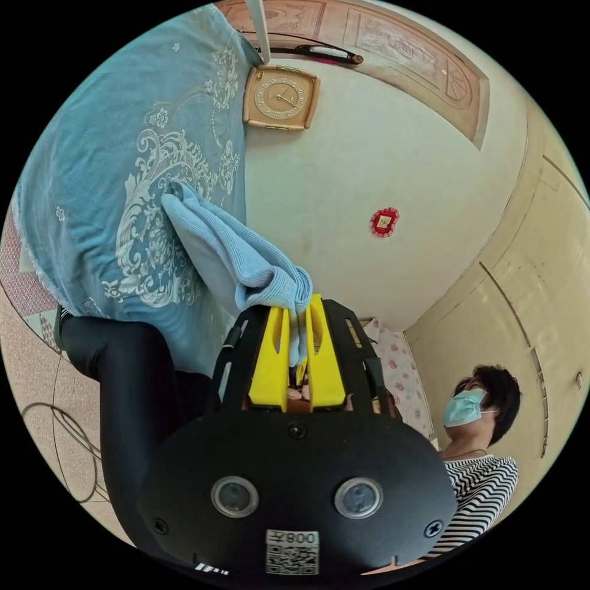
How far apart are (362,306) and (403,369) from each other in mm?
1269

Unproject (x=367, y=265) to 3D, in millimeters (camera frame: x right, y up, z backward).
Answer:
(792, 386, -1806)

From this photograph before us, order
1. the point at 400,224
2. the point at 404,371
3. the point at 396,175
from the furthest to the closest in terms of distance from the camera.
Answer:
1. the point at 404,371
2. the point at 400,224
3. the point at 396,175

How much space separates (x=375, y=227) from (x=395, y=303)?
146.2cm

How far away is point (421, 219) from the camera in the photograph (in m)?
1.323

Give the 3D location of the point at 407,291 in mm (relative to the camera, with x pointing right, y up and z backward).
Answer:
(1599, 118, -2183)

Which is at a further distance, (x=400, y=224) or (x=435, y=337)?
(x=435, y=337)

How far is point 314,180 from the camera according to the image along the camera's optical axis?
1114 mm

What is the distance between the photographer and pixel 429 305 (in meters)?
2.470

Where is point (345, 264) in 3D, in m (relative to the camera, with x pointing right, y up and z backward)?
(0.530, 0.382, -1.802)

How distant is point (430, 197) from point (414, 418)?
2820 mm

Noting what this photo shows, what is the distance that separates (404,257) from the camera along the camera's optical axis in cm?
170.9

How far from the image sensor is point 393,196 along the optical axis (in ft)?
3.894

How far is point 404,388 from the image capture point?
211.4cm

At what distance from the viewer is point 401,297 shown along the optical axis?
7.498ft

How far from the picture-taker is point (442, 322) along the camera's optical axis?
2.271 metres

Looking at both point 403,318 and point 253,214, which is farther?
point 403,318

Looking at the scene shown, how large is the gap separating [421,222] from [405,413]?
246.9 centimetres

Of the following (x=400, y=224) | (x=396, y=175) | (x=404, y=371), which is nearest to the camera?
(x=396, y=175)

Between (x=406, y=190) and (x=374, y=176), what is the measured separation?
34.2 centimetres

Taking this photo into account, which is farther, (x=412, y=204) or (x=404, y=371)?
(x=404, y=371)

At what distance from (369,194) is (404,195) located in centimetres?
34.4

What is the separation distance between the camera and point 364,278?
1.975 m
